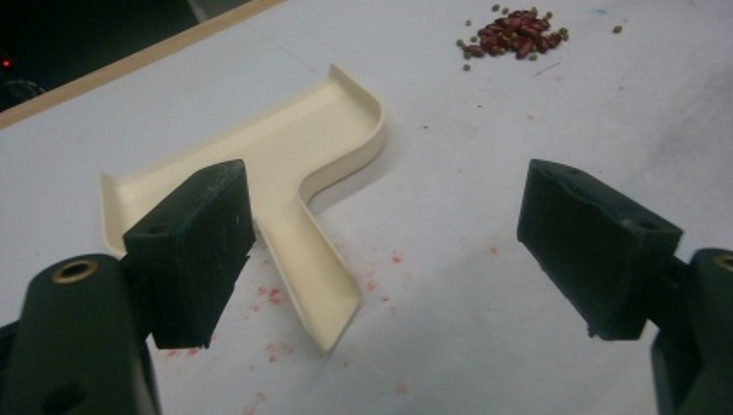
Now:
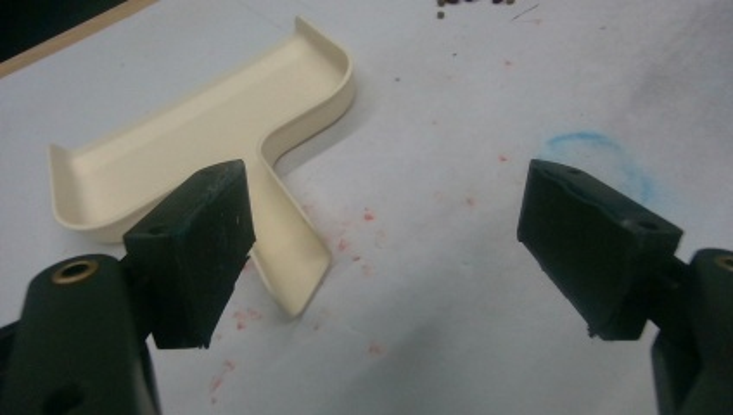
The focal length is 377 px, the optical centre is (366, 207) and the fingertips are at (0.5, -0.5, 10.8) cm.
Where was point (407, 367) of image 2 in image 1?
[432, 409]
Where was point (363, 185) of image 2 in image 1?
[392, 228]
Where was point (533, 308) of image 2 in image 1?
[554, 358]
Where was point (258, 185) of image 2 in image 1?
[292, 220]
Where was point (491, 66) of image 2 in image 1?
[515, 119]
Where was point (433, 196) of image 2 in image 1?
[458, 242]
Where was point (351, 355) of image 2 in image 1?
[379, 394]
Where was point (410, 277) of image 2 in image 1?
[436, 321]
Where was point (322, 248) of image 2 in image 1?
[352, 287]
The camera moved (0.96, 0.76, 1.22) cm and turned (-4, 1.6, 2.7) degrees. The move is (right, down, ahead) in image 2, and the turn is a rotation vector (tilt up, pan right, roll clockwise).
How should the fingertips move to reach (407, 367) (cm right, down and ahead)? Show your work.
Match in image 1: (432, 409)
Lens distortion: small
With the camera's turn undone = (432, 409) rotated by (4, -1.6, -2.7) degrees = (428, 373)
Shift in x = 428 - 407 = 21 px
Pixels from centre = 428 - 366 = 62 px
Depth = (focal length * move right - pixels from centre * move ahead) / shift = (377 * 0.96 - 62 * 1.22) / 21 = (361.92 - 75.64) / 21 = 286.28 / 21 = 13.6 cm
Right of the camera = (x - centre x) * depth / focal length = (407 - 366) * 13.6 / 377 = 1.5 cm
Down from the camera = (y - centre y) * depth / focal length = (367 - 207) * 13.6 / 377 = 5.8 cm
Offset = (right, down, depth) - fingertips = (1.5, 5.8, 13.6) - (0.5, -0.5, 10.8) = (1.0, 6.3, 2.8) cm
Between the fingers? no
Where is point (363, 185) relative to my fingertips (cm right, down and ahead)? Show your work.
Match in image 1: (392, 228)
Lens distortion: small
With the camera's turn undone = (392, 228) rotated by (4, -1.6, -2.7) degrees = (382, 201)
Shift in x = 382 - 363 = 19 px
Pixels from centre = 382 - 366 = 16 px
Depth = (focal length * move right - pixels from centre * move ahead) / shift = (377 * 0.96 - 16 * 1.22) / 19 = (361.92 - 19.52) / 19 = 342.4 / 19 = 18.0 cm
Right of the camera = (x - centre x) * depth / focal length = (363 - 366) * 18.0 / 377 = -0.1 cm
Down from the camera = (y - centre y) * depth / focal length = (185 - 207) * 18.0 / 377 = -1.1 cm
Offset = (right, down, depth) - fingertips = (-0.1, -1.1, 18.0) - (0.5, -0.5, 10.8) = (-0.6, -0.6, 7.2) cm
Between the fingers? no
